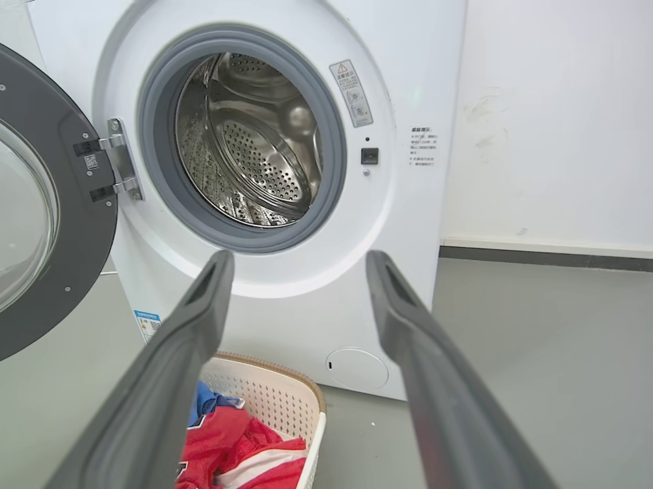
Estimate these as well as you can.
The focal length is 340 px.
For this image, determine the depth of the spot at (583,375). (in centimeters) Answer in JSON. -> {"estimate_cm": 72.1}
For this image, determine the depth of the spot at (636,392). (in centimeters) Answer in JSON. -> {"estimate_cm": 68.2}
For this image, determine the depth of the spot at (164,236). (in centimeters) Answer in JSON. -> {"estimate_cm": 60.6}
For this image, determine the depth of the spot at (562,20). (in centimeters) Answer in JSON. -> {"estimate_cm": 80.2}
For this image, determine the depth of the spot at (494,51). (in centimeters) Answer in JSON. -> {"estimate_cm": 86.0}
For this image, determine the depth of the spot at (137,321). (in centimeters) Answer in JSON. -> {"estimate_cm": 72.1}
